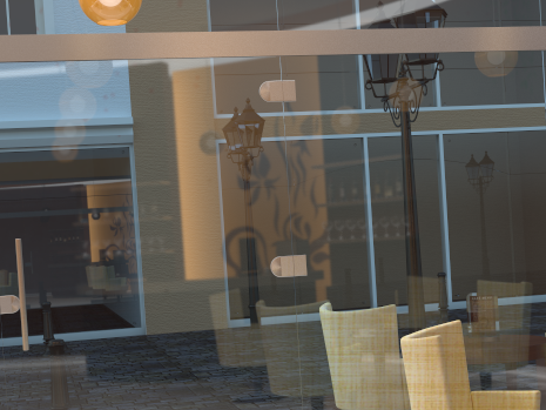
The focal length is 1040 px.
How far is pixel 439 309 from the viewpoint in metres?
6.16

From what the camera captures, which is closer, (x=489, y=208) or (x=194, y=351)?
(x=194, y=351)

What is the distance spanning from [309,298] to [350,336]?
13.1 inches

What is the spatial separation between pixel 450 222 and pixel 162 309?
1.78 meters

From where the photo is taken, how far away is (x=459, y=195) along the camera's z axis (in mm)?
6217

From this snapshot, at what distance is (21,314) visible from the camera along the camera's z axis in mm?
5560

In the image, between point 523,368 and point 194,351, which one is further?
point 523,368

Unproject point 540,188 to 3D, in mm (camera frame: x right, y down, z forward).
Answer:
(1628, -98, 6337)

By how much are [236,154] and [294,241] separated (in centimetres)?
59

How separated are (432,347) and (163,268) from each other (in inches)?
78.0

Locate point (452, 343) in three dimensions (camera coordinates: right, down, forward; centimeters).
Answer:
(85, 66, 491)

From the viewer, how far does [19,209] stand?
5.65 metres

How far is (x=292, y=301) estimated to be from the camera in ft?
19.5

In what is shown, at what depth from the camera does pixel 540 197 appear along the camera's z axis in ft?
20.8

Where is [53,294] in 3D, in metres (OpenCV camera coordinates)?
(-1.20, 0.49, 5.66)

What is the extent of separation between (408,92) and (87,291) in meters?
2.19

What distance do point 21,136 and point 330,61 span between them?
5.89 ft

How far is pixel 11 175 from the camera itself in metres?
5.64

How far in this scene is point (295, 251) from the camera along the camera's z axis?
5976mm

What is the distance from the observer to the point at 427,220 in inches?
243
